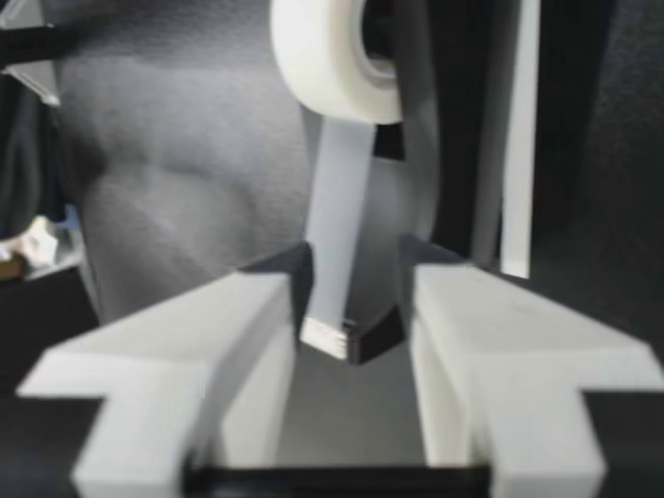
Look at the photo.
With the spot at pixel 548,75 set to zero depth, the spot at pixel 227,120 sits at 110 mm.
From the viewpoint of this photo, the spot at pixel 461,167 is 187 mm away.
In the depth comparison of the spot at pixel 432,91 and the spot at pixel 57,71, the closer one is the spot at pixel 432,91.
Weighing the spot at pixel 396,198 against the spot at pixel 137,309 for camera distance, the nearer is the spot at pixel 396,198.
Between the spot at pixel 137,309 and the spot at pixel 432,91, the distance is 307 mm.
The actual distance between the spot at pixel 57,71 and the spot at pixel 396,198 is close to 297 mm.
